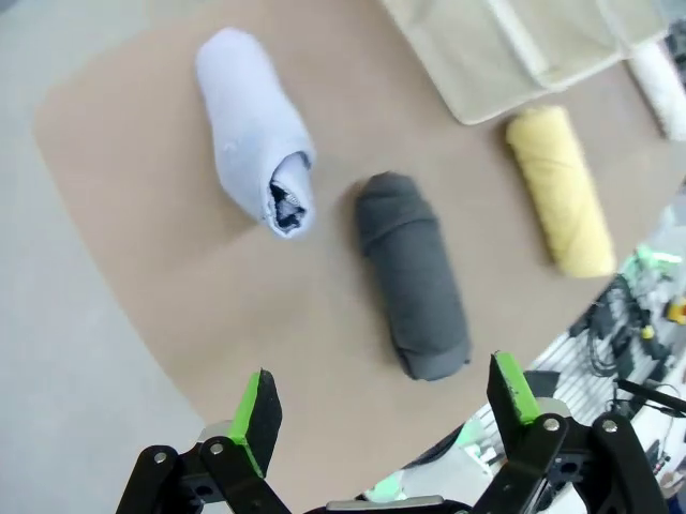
Need to know the nearer one: the point at <649, 213> or the point at <132, 129>.
Answer: The point at <132, 129>.
Need to know the nearer one: the point at <421, 469> or the dark grey roll seen at <413, 274>.
Answer: The dark grey roll seen at <413, 274>.
Let me check the distance from the dark grey roll seen at <413, 274> to the point at <372, 214>. Report lengths in metres.
Answer: About 0.065 m.
So how far away from us is the point at <107, 375> in this picture in metres?
Answer: About 0.338 m.
Estimate the real-world distance between the point at <107, 375> and the point at <421, 469>. Report lengths in metres.
Answer: About 0.498 m.
How far into the scene is the point at <372, 214>, counting from the camera in metres?
Answer: About 0.343 m.
